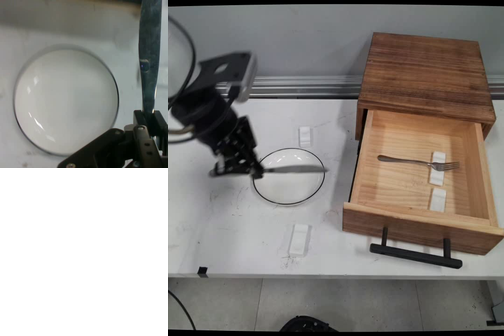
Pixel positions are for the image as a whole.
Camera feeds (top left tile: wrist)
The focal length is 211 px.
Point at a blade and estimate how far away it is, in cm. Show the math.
Location: (149, 52)
Edge pixels: (139, 56), (159, 56)
Span in the image = 159 − 139 = 20 px
Physical span ≈ 1.6 cm
Distance from the camera = focal length × physical span / span in the image = 211 × 1.6 / 20 = 16.9 cm
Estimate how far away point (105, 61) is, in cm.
38.7
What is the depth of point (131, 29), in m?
0.390
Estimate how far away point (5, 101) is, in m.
0.381
